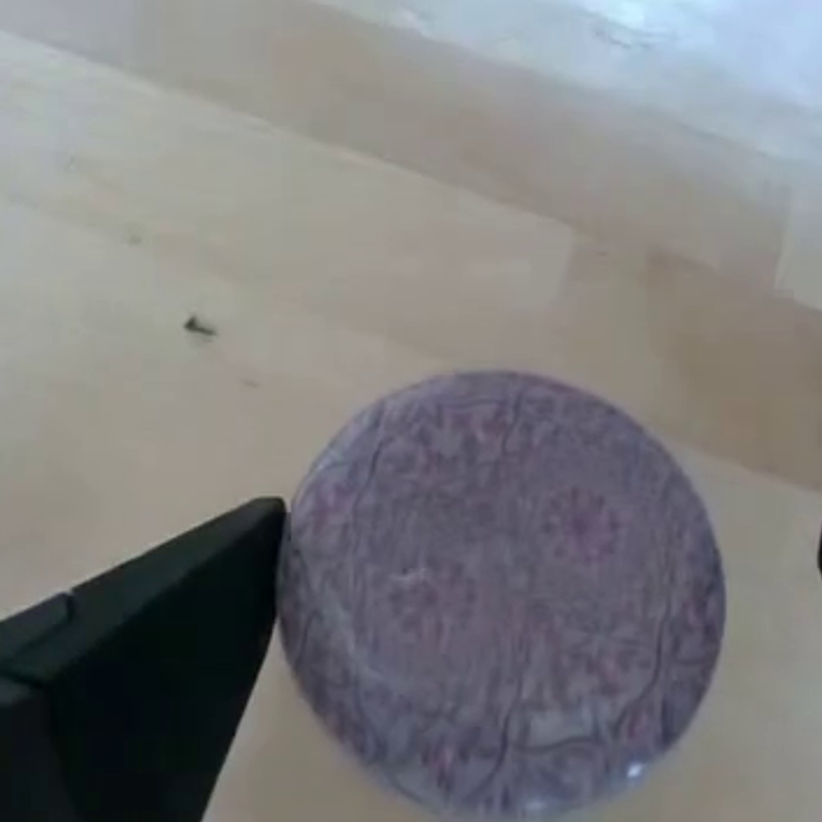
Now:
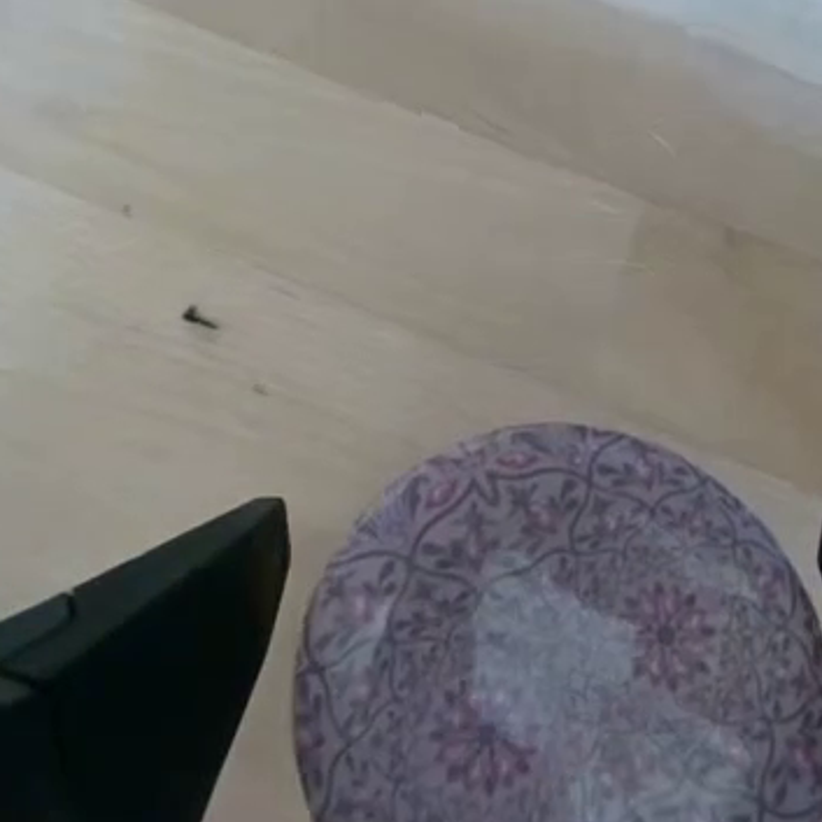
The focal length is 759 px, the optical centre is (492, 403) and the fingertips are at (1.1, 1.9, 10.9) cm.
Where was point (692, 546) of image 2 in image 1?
[602, 459]
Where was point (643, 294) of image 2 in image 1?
[581, 303]
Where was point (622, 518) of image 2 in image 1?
[544, 437]
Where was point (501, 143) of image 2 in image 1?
[456, 186]
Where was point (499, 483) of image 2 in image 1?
[444, 410]
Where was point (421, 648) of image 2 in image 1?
[380, 533]
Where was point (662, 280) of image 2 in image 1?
[597, 292]
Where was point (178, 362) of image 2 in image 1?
[179, 361]
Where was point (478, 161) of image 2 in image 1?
[436, 201]
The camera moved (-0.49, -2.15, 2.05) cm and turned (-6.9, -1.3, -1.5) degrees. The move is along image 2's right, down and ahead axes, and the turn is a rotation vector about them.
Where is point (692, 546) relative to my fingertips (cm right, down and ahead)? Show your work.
Same point in image 1: (602, 459)
Lens distortion: small
Corrected for the turn = (602, 459) rotated by (6.9, 1.3, 1.5) degrees = (619, 371)
Shift in y = 371 - 546 = -175 px
Pixels from centre = 371 - 403 = -32 px
Depth = (focal length × move down - pixels from centre × move ahead) / shift = (759 × (-2.15) - (-32) × 2.05) / (-175) = (-1631.85 - (-65.6)) / (-175) = -1566.25 / (-175) = 8.9 cm
Right of the camera = (x - centre x) × depth / focal length = (692 - 492) × 8.9 / 759 = 2.3 cm
Down from the camera = (y - centre y) × depth / focal length = (546 - 403) × 8.9 / 759 = 1.7 cm
From the fingertips = (right, down, depth) - fingertips = (2.3, 1.7, 8.9) - (1.1, 1.9, 10.9) = (1.2, -0.2, -2.0) cm
Between the fingers? yes
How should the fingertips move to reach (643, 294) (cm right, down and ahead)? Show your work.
Same point in image 1: (581, 303)
Lens distortion: small
Corrected for the turn = (581, 303) rotated by (6.9, 1.3, 1.5) degrees = (605, 210)
Shift in y = 210 - 294 = -84 px
Pixels from centre = 210 - 403 = -193 px
Depth = (focal length × move down - pixels from centre × move ahead) / shift = (759 × (-2.15) - (-193) × 2.05) / (-84) = (-1631.85 - (-395.65)) / (-84) = -1236.2 / (-84) = 14.7 cm
Right of the camera = (x - centre x) × depth / focal length = (643 - 492) × 14.7 / 759 = 2.9 cm
Down from the camera = (y - centre y) × depth / focal length = (294 - 403) × 14.7 / 759 = -2.1 cm
From the fingertips = (right, down, depth) - fingertips = (2.9, -2.1, 14.7) - (1.1, 1.9, 10.9) = (1.8, -4.0, 3.8) cm
Between the fingers? no
